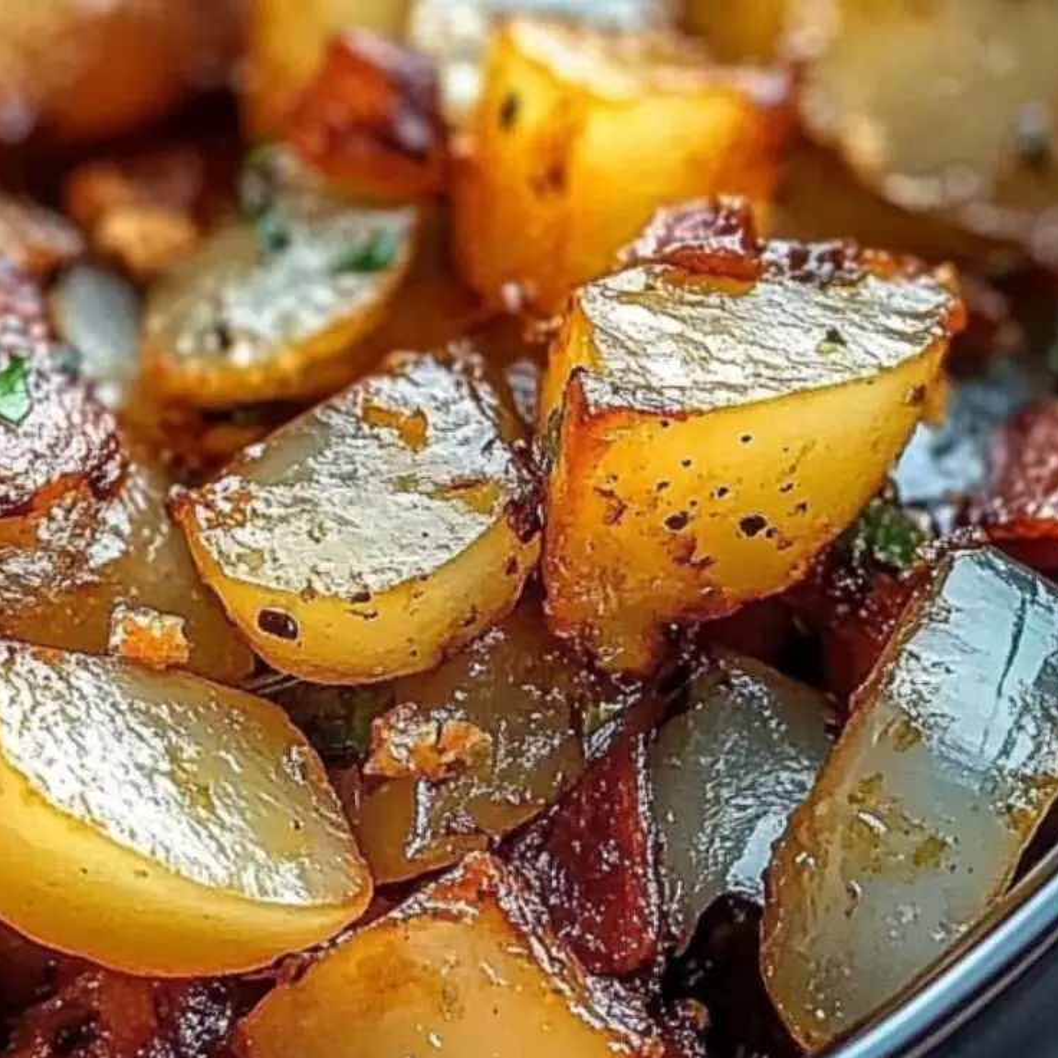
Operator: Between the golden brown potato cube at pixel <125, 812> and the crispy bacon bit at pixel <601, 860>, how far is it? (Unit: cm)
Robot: 2.9 cm
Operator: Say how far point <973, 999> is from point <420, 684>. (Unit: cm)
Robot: 3.9 cm
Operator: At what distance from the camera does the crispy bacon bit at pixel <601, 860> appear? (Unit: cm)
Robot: 20.2 cm
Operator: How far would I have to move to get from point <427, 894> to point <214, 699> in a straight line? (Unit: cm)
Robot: 1.8 cm
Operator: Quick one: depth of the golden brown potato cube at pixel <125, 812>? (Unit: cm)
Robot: 19.3 cm
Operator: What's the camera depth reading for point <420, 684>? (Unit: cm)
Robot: 20.6 cm
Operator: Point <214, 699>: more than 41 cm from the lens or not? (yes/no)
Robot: no
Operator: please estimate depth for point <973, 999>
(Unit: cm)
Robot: 19.0 cm
